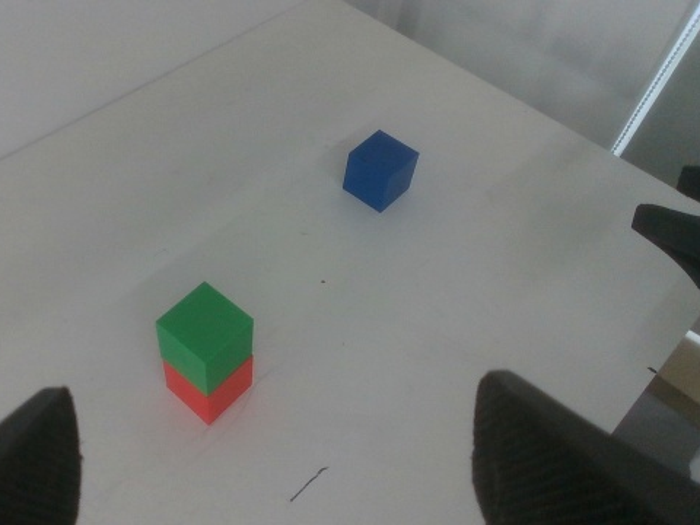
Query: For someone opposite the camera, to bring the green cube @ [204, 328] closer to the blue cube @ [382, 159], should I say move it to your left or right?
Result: left
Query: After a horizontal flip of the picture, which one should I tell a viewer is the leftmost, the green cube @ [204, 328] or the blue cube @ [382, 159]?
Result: the blue cube
